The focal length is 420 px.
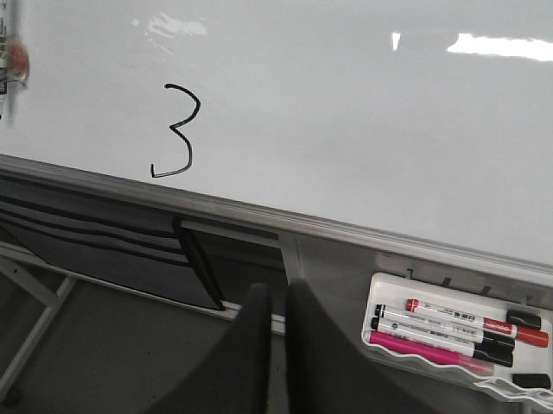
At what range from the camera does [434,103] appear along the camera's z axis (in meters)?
0.32

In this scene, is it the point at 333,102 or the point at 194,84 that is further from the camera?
the point at 194,84

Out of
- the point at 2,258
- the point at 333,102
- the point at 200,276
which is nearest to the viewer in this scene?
the point at 333,102

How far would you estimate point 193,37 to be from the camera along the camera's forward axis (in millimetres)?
356

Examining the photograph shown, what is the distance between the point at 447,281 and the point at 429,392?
0.73 m

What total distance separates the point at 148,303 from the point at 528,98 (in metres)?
1.20

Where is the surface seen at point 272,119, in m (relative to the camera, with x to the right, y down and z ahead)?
(-0.006, -0.067, 0.360)

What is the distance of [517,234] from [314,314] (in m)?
0.30

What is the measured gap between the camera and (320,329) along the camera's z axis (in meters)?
0.09

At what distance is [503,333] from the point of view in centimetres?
44.9

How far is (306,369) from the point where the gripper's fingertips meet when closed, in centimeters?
4.3

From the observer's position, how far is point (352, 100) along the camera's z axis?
33.3 centimetres

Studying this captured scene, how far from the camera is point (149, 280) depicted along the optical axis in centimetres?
73.5

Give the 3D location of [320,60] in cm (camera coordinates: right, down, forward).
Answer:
(3.1, -10.7, 32.9)

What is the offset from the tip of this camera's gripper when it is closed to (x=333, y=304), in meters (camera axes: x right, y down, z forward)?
(0.075, 0.121, 0.487)

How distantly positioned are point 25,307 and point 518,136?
1.38 m

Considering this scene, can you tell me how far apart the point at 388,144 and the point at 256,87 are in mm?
119

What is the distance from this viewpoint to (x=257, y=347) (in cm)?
8.1

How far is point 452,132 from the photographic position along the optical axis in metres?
0.32

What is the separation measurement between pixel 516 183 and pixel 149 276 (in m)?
0.58

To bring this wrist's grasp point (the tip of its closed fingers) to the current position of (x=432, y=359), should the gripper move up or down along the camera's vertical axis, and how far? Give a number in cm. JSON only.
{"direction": "down", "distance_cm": 13.7}

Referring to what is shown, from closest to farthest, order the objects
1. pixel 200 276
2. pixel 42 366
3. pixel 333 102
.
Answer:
1. pixel 333 102
2. pixel 200 276
3. pixel 42 366

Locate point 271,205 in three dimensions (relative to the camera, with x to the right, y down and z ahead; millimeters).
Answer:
(-8, 7, 391)

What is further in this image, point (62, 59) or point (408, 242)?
point (62, 59)

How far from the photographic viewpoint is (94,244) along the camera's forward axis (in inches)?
26.07

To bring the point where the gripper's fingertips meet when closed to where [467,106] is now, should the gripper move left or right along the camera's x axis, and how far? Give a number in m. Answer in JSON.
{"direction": "right", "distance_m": 0.135}

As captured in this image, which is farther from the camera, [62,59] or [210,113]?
[62,59]
